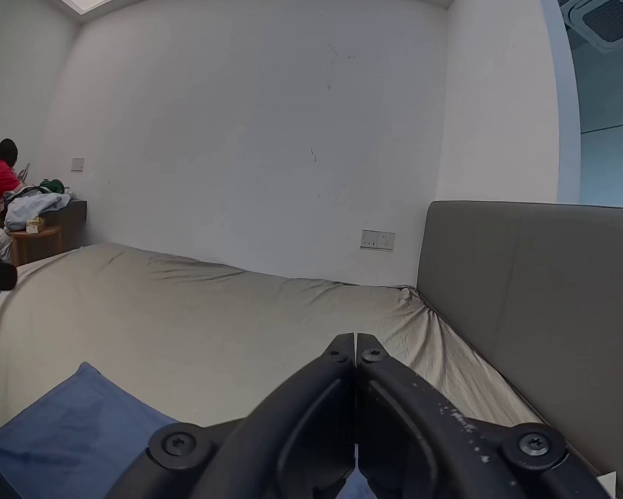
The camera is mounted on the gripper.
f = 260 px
(1) Estimate how far from the lens the spot at (x=276, y=159) is. Give it in mm.
Solution: Looks like 1276 millimetres.
(2) From the camera, how far is the spot at (x=457, y=7)? Give it in mm.
Solution: 868 millimetres or so.
(3) What's the range from the camera to the spot at (x=511, y=420)? Give it in mm.
Solution: 373 millimetres or so.
(4) I need to know if the spot at (x=332, y=164) is closer than 2200 millimetres to the camera. Answer yes or no.
Solution: Yes
